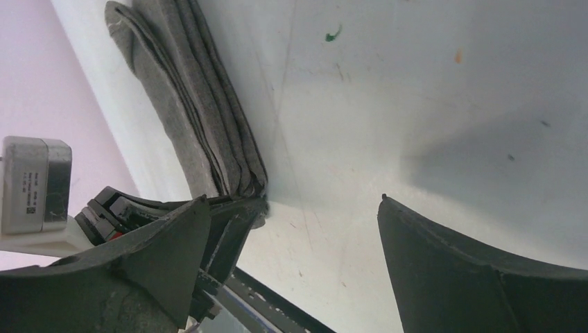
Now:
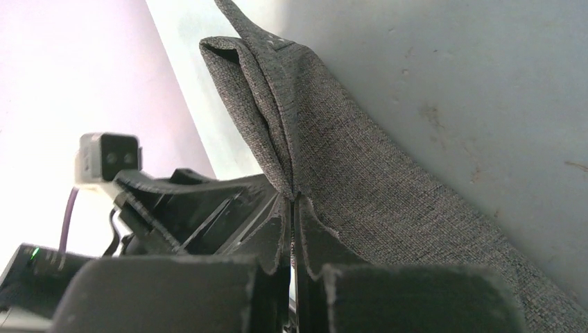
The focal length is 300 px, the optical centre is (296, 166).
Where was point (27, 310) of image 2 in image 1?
out of view
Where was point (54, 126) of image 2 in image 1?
out of view
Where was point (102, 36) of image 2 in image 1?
out of view
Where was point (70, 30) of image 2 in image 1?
out of view
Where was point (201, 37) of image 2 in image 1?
[81, 21]
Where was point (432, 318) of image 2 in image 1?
on the gripper
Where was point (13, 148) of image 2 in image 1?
out of view
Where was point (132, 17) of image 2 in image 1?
out of view
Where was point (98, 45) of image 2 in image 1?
out of view
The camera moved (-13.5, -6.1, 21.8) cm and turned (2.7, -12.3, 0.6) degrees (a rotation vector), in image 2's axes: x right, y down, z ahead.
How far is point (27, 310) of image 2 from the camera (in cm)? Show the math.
Match in image 1: out of view, so can't triangulate
Depth: about 20.5 cm
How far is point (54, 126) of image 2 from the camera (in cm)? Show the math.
Match in image 1: out of view, so can't triangulate
Depth: about 52.7 cm
